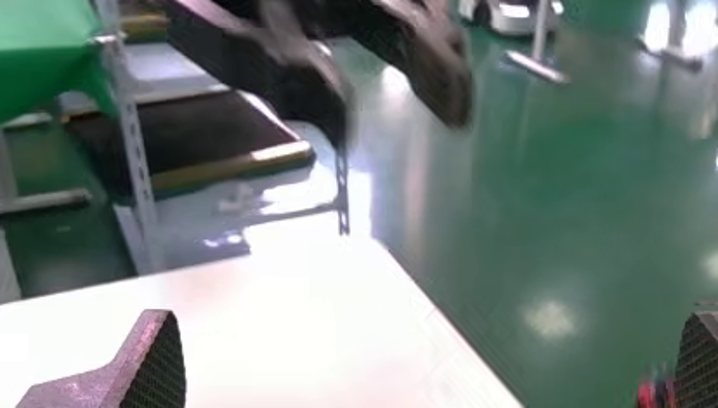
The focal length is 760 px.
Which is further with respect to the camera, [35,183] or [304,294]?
[35,183]

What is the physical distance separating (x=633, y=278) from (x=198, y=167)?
1.364m

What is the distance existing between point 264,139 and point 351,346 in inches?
44.14

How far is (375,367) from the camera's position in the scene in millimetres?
919

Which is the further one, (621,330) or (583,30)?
(583,30)

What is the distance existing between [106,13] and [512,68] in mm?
2874

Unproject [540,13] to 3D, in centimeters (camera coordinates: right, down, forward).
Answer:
(92.9, -96.8, 397.0)

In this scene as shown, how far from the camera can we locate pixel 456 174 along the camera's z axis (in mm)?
2972

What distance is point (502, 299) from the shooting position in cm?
223.5

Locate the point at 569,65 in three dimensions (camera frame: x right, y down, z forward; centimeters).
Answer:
(112.0, -72.9, 408.7)

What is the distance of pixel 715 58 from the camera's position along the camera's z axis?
412.4cm

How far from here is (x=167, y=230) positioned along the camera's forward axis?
5.861ft

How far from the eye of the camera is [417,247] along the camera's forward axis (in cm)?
250.9

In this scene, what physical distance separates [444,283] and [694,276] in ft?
2.588

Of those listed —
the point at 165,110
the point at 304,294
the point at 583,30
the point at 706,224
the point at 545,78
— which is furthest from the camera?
the point at 583,30

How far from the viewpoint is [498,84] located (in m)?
3.828

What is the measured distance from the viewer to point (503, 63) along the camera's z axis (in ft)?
13.456

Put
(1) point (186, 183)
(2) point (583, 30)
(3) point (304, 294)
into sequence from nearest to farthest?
(3) point (304, 294)
(1) point (186, 183)
(2) point (583, 30)

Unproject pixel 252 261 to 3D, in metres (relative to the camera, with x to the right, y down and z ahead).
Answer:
(-0.160, 0.088, 1.143)

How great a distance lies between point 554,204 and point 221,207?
1.370 meters

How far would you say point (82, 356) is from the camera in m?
0.944

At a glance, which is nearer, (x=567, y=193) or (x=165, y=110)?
(x=165, y=110)

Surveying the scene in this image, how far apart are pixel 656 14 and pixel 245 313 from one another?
458.2 centimetres
